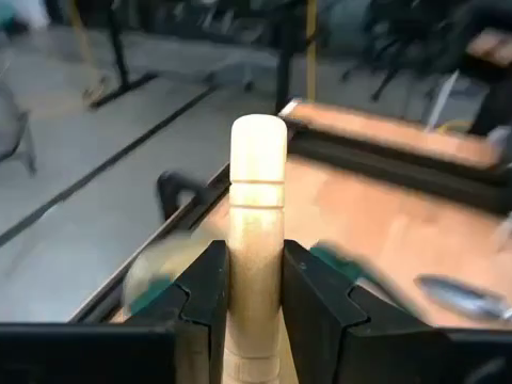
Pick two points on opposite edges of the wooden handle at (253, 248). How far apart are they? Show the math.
Actual span ≈ 1.5 cm
Endpoints: (228, 248), (280, 250)
Span in the image = √((280 - 228)² + (250 - 248)²) = 52 px
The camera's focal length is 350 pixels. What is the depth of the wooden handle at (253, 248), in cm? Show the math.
Distance from the camera = focal length × actual span / span in the image = 350 × 1.5 / 52 = 10.1 cm
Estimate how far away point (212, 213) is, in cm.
42.3
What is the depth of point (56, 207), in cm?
175.5
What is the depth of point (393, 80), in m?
2.723
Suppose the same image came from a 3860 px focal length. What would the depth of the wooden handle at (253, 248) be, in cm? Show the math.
Distance from the camera = focal length × actual span / span in the image = 3860 × 1.5 / 52 = 111.3 cm
